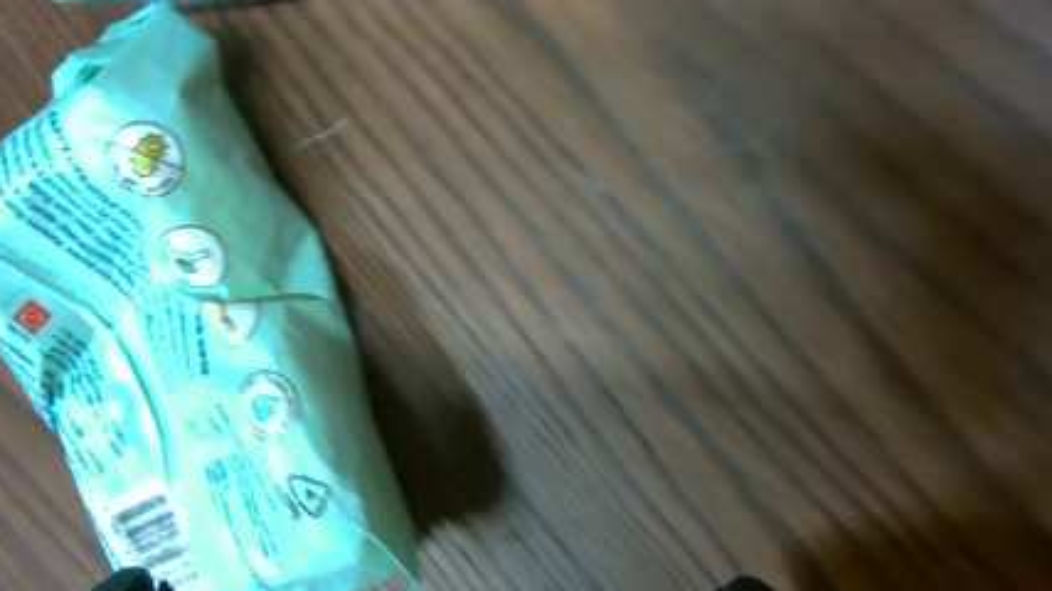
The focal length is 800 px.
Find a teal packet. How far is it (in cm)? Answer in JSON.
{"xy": [124, 240], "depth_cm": 14.8}
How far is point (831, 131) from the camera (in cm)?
11.9
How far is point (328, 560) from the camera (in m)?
0.15
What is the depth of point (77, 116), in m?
0.13
